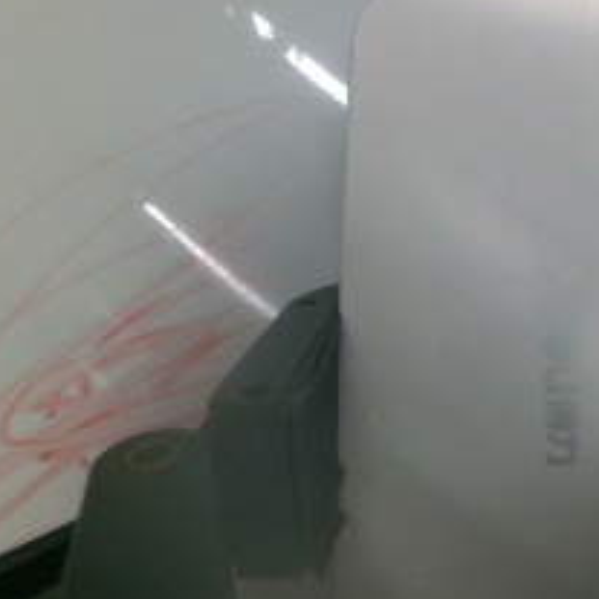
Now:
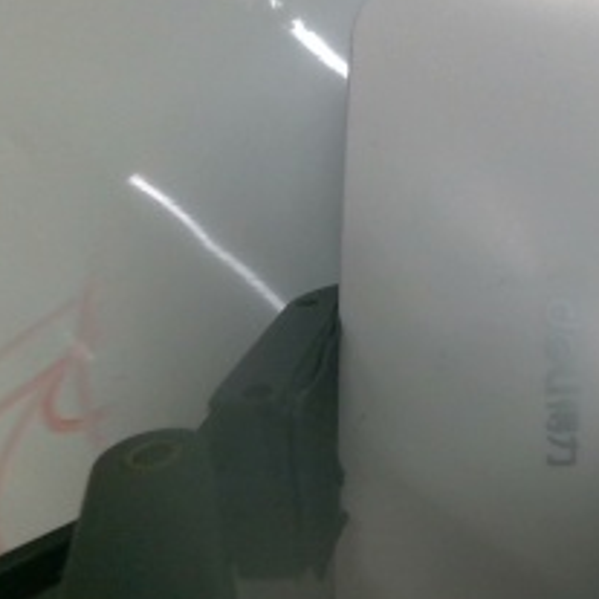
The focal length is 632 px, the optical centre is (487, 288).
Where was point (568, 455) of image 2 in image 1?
moved
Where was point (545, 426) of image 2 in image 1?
moved
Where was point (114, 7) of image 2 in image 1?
out of view
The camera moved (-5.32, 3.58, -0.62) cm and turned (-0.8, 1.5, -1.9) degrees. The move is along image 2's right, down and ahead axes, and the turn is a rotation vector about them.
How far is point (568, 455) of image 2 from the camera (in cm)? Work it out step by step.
In image 1: it moved, so can't triangulate
Depth: about 8.1 cm
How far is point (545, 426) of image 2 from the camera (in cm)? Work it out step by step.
In image 1: it moved, so can't triangulate
Depth: about 8.1 cm
